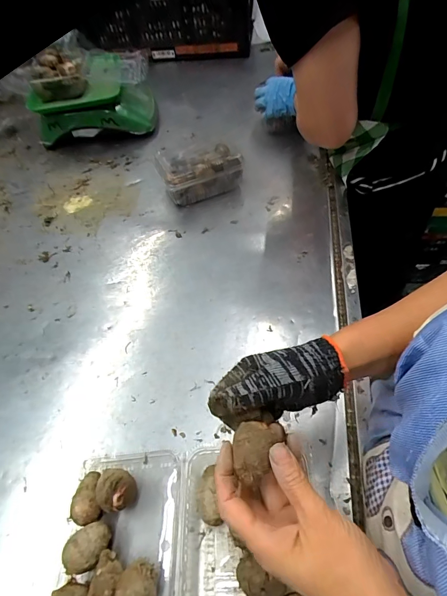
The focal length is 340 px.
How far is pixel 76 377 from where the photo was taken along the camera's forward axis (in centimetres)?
48.2

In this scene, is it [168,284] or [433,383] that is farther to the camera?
[168,284]

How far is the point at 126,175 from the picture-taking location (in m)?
0.778

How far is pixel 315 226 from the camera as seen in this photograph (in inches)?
25.21

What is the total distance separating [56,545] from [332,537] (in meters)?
0.315

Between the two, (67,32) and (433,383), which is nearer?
(433,383)

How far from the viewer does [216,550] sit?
0.352 m

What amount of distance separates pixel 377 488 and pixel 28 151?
100.0cm

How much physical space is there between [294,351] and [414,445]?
4.45 inches

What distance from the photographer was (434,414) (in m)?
0.205

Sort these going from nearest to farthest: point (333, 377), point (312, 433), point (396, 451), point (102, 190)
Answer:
point (396, 451)
point (333, 377)
point (312, 433)
point (102, 190)

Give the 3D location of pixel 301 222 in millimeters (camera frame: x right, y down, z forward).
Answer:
(147, -143, 650)

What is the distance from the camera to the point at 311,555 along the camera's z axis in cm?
20.7

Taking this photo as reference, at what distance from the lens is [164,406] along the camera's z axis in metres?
0.449

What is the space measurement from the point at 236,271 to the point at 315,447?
0.980 ft

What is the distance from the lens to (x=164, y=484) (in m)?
0.382

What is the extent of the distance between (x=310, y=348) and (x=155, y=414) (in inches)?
9.40

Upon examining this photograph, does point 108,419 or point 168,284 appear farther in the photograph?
point 168,284

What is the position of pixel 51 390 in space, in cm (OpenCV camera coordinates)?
(-23.7, 12.8, 47.4)

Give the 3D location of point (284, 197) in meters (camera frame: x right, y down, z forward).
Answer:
(0.121, -0.201, 0.688)

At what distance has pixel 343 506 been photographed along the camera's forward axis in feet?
1.197

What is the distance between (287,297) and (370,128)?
32.1cm

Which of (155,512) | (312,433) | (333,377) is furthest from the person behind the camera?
(312,433)
